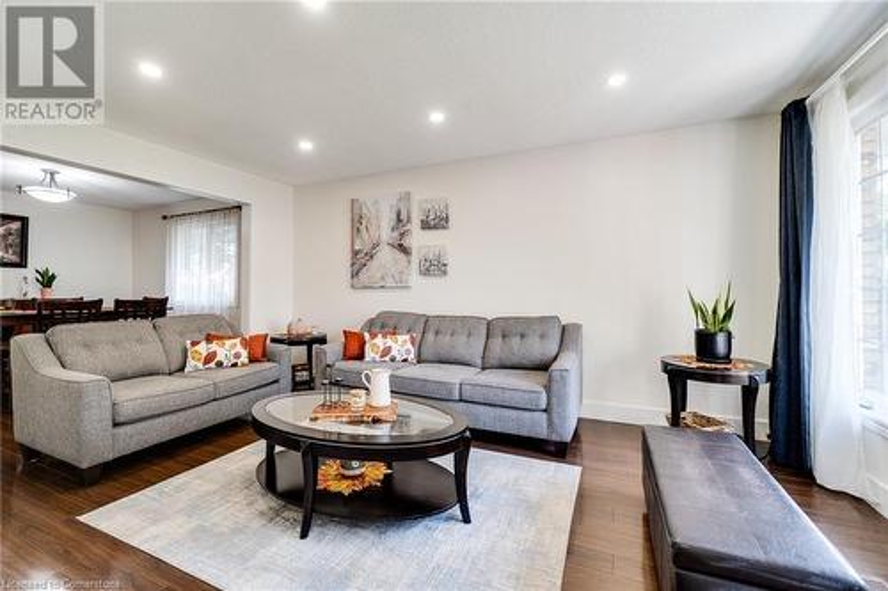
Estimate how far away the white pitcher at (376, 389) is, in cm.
221.1
